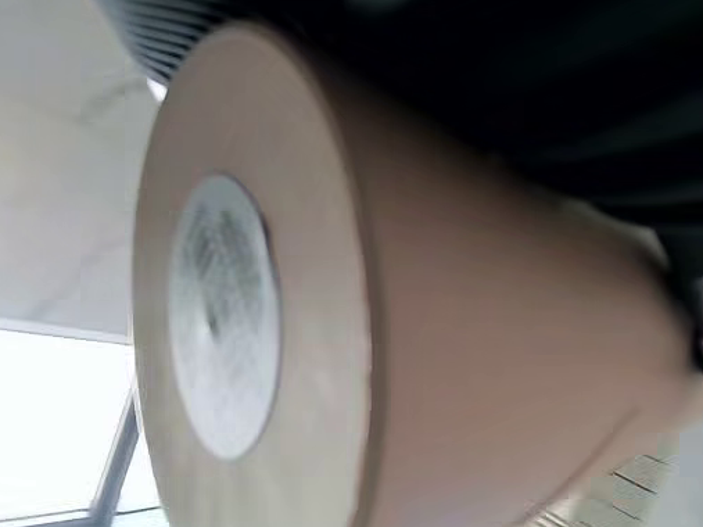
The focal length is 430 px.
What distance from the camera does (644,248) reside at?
8.3cm

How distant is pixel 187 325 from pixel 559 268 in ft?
0.198

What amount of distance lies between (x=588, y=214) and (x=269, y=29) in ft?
0.192

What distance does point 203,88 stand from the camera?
70mm

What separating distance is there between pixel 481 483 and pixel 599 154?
1.87 inches

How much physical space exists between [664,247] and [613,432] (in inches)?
1.37

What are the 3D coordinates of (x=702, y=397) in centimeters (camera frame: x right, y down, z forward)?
(8.0, 3.1, 9.6)

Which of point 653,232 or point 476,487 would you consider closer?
point 476,487

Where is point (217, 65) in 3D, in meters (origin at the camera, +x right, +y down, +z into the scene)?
(-0.020, -0.029, 0.067)

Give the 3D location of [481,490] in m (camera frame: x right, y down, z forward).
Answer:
(0.018, 0.032, 0.058)

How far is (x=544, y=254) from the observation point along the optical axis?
0.210 ft

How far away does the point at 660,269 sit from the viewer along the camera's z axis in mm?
85

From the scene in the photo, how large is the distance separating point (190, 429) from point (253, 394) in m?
0.021

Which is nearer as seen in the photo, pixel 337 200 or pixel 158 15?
pixel 337 200

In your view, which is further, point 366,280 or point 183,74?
point 183,74

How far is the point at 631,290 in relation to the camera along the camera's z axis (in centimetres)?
7.6

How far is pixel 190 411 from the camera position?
7.3 cm

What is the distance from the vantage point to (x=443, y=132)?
0.064m

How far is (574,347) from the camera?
65 mm

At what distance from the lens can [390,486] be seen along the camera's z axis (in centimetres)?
4.6

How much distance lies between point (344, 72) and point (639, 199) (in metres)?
0.044
